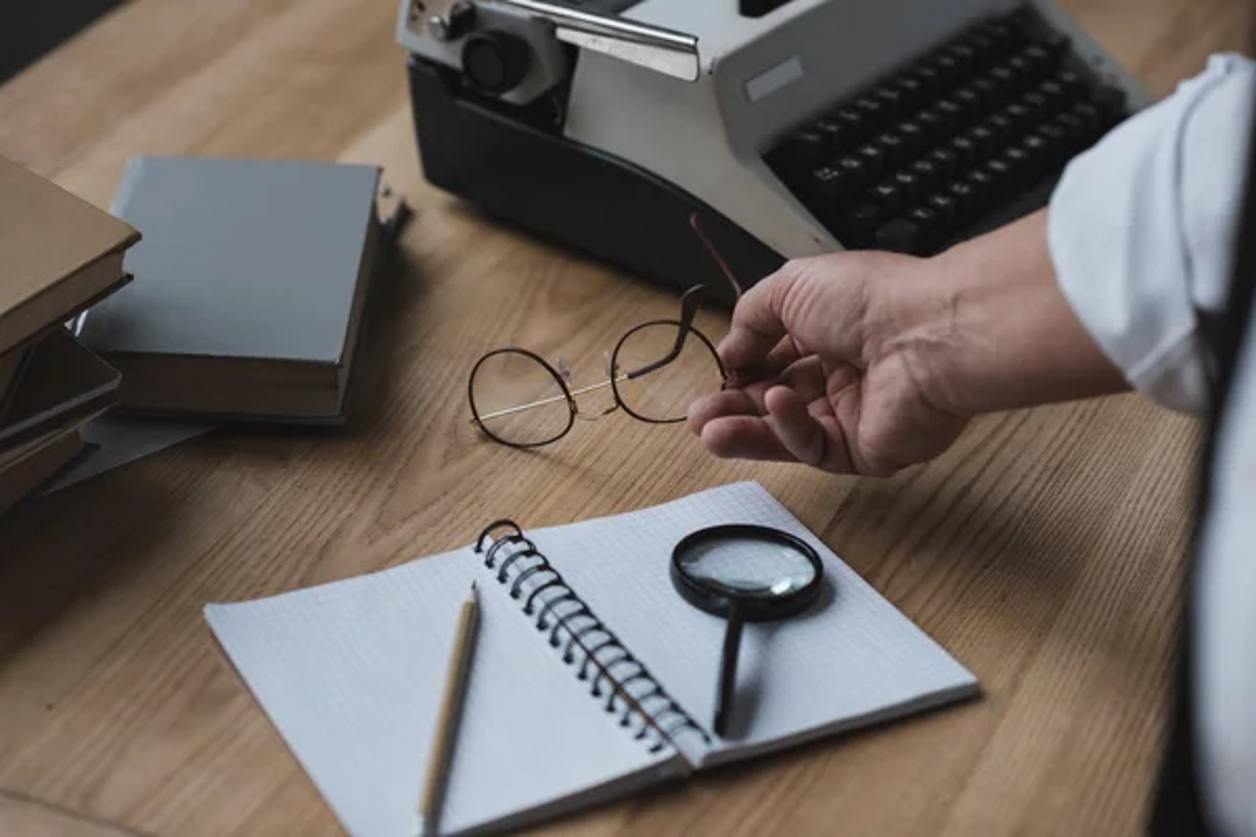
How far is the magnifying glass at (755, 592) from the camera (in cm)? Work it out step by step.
Edges: (721, 524), (723, 736)
Actual size ≈ 12.6 cm
Size in pixels = √((723 - 721)² + (736 - 524)²) = 212 px
Focal length ≈ 1600 px
Depth = focal length × actual size / size in pixels = 1600 × 12.6 / 212 = 95.1 cm
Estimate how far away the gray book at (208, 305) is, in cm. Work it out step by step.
Edges: (78, 322), (361, 322)
Actual size ≈ 19.8 cm
Size in pixels = 361 - 78 = 283 px
Depth = focal length × actual size / size in pixels = 1600 × 19.8 / 283 = 111.9 cm
